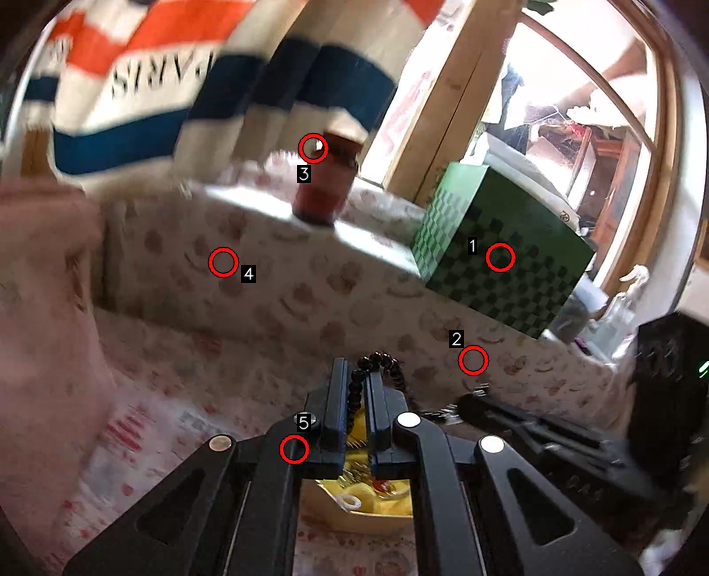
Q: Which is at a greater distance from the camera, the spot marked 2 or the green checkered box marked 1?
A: The spot marked 2
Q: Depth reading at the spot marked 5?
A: 0.066 m
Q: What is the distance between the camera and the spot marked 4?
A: 0.281 m
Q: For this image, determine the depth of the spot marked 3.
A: 0.242 m
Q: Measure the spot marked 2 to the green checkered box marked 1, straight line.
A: 0.150 m
